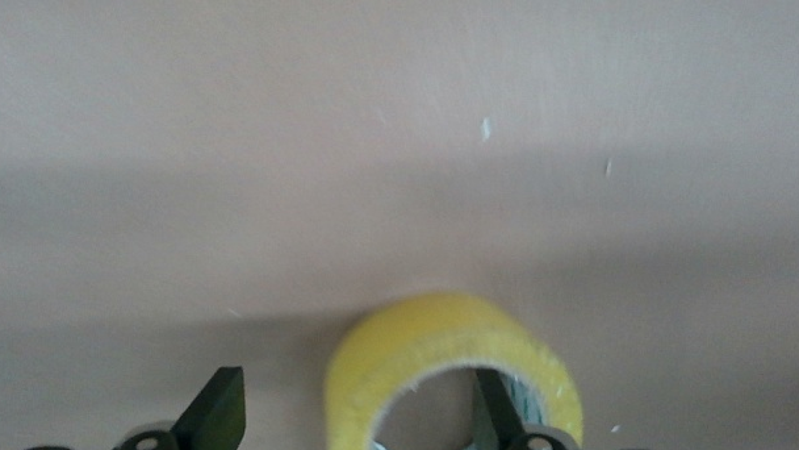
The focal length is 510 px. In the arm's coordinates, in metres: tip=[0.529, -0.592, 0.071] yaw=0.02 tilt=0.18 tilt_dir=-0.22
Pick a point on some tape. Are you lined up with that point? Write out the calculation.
Tape: pixel (425, 336)
Spot straight below the gripper: (338, 327)
Gap right in the image ≈ 0.031 m
Gap up in the image ≈ 0.008 m
Image right, in the arm's axes = (cos(yaw), sin(yaw)) = (cos(0.02), sin(0.02)) = (1.000, 0.020)
Image up, in the arm's axes = (-sin(yaw), cos(yaw)) = (-0.020, 1.000)
Move = gap right × image right + gap up × image up = 0.031 × (1.000, 0.020) + 0.008 × (-0.020, 1.000) = (0.031, 0.009) m
New position = tip + move = (0.529, -0.592) + (0.031, 0.009) = (0.560, -0.583) m
Distance to move = √(0.031² + 0.009²) = 0.032 m
Lined up (within 0.02 m)? 0.032 ≥ 0.02, so no
